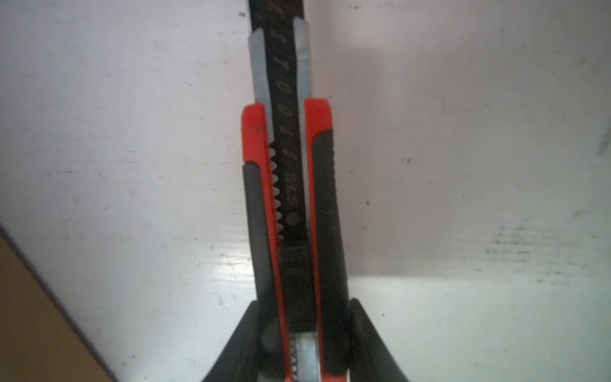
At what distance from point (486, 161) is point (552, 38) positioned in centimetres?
4.9

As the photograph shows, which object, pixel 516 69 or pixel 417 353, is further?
pixel 417 353

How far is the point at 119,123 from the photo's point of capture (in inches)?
3.99

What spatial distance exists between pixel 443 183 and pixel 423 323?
73 millimetres

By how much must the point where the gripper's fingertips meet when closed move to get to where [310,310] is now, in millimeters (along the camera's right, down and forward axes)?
(3, -12, -22)

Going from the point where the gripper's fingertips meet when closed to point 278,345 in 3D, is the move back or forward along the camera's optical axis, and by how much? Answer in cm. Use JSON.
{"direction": "back", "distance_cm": 2.6}

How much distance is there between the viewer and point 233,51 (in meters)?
0.092

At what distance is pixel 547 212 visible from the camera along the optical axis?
10.0 centimetres

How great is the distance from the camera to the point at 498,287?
4.32 inches

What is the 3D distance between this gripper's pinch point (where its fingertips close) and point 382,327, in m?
0.055

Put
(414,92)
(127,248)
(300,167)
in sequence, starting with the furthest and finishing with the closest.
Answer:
(127,248)
(414,92)
(300,167)

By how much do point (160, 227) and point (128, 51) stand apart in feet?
0.254

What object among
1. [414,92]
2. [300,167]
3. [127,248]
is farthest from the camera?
[127,248]

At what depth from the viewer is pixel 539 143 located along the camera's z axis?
0.307 feet

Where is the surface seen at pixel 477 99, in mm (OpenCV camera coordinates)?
(74, -35, 91)

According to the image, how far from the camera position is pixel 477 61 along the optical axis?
88mm

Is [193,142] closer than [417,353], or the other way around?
[193,142]

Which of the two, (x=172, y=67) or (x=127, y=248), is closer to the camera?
(x=172, y=67)

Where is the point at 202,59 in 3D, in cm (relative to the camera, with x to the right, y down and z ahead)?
(-4.4, -5.2, 9.3)

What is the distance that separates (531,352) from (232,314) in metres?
0.166

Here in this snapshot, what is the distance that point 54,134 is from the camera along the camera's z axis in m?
0.104

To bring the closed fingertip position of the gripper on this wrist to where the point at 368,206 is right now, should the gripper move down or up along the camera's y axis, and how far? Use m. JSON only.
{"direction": "up", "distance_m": 0.042}

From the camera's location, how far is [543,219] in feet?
0.331

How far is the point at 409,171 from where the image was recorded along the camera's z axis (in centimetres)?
9.9

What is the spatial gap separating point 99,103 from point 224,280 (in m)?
0.101

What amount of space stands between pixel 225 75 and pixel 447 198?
0.114m

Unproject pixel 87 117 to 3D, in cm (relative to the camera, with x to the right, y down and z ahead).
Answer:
(-10.3, -3.1, 10.2)
